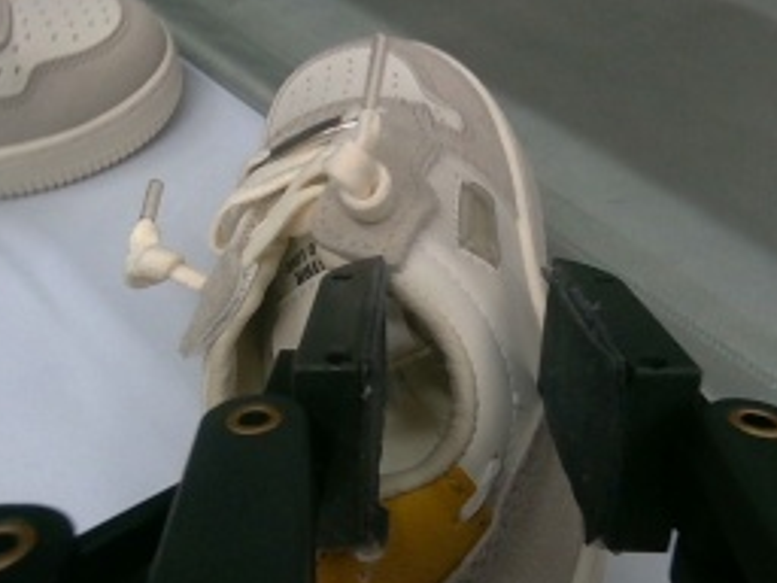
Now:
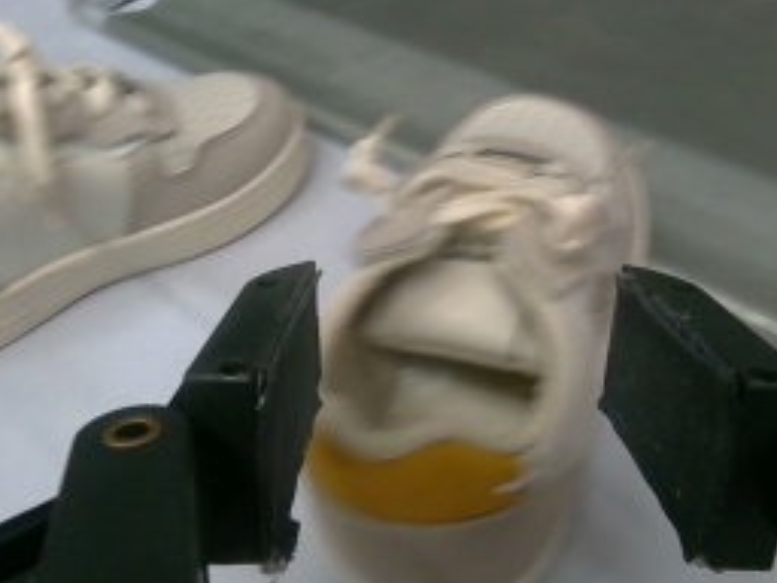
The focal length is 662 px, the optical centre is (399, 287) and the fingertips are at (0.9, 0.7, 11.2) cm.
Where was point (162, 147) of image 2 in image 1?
out of view
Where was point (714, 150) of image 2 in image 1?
[619, 152]
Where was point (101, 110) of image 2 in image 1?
out of view
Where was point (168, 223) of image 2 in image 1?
out of view
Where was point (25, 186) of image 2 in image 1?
out of view
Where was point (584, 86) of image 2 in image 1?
[501, 61]
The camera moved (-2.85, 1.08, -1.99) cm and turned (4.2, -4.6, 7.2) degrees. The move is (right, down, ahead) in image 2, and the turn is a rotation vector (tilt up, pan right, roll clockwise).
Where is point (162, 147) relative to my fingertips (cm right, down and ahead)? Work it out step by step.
Match in image 1: out of view, so can't triangulate
Estimated depth ≈ 21.3 cm
Right of the camera = (x − centre x) × depth / focal length = (162 − 399) × 21.3 / 662 = -7.6 cm
Down from the camera = (y − centre y) × depth / focal length = (147 − 287) × 21.3 / 662 = -4.5 cm
Offset = (right, down, depth) − fingertips = (-7.6, -4.5, 21.3) − (0.9, 0.7, 11.2) = (-8.5, -5.2, 10.1) cm
If I closed now, would that point be between the fingertips? no
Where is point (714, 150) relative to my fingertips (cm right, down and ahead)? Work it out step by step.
Match in image 1: (619, 152)
Lens distortion: small
Corrected for the turn = (619, 152) rotated by (-4.2, 4.6, -7.2) degrees = (660, 168)
Disparity in x = 660 − 714 = -54 px
Pixels from centre = 660 − 399 = 261 px
Depth = (focal length × move right − pixels from centre × move ahead) / disparity = (662 × (-2.85) − 261 × (-1.99)) / (-54) = (-1886.7 − (-519.39)) / (-54) = -1367.31 / (-54) = 25.3 cm
Right of the camera = (x − centre x) × depth / focal length = (714 − 399) × 25.3 / 662 = 12.0 cm
Down from the camera = (y − centre y) × depth / focal length = (150 − 287) × 25.3 / 662 = -5.2 cm
Offset = (right, down, depth) − fingertips = (12.0, -5.2, 25.3) − (0.9, 0.7, 11.2) = (11.1, -5.9, 14.1) cm
If I closed now, would that point be between the fingertips? no
